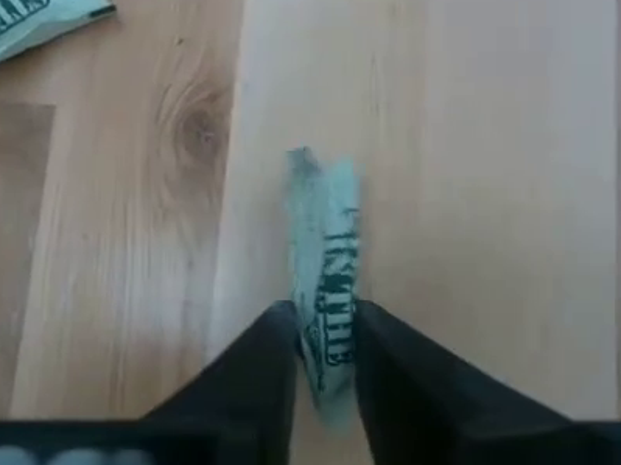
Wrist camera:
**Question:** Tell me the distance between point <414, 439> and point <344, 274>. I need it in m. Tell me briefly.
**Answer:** The 3D distance between point <414, 439> and point <344, 274> comes to 0.038 m.

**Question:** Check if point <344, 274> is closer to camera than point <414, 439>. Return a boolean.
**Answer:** false

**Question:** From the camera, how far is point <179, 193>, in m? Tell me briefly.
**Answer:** Point <179, 193> appears at a camera distance of 0.116 m.

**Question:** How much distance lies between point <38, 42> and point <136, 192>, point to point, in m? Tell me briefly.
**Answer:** Taking depth into account, point <38, 42> and point <136, 192> are 0.044 m apart.

